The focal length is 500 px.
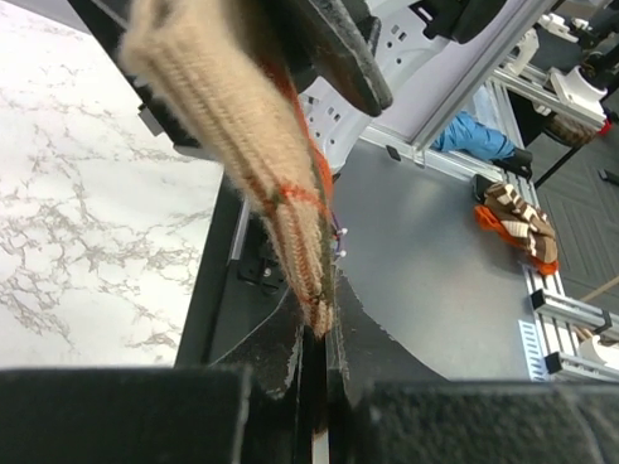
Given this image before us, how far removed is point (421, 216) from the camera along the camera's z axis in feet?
2.70

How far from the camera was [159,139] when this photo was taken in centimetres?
68.6

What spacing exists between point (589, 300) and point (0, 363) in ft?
7.62

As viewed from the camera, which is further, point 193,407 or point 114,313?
point 114,313

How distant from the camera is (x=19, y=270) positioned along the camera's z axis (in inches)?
20.22

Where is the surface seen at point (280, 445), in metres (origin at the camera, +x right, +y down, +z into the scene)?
(-0.003, 0.022, 0.053)

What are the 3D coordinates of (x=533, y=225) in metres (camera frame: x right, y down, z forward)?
(0.391, -0.012, 0.843)

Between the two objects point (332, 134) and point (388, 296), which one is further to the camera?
point (388, 296)

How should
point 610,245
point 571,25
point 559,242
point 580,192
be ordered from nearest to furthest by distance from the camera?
point 571,25 < point 559,242 < point 610,245 < point 580,192

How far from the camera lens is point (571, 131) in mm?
1555

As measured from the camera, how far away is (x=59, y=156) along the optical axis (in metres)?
0.61

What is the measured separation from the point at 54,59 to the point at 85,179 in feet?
0.70

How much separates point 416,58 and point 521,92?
0.92 metres

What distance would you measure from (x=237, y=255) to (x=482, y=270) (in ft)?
1.38

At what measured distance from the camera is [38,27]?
0.71 meters

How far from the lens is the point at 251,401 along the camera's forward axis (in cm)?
4.0

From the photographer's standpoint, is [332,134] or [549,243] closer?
[332,134]

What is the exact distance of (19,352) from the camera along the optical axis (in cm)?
47.3

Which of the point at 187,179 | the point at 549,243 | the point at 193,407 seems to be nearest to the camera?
the point at 193,407

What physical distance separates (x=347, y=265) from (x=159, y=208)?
0.862 feet

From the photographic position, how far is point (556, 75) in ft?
4.21

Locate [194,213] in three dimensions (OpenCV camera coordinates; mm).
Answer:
(-148, -24, 642)

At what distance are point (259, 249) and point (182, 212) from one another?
10.9cm
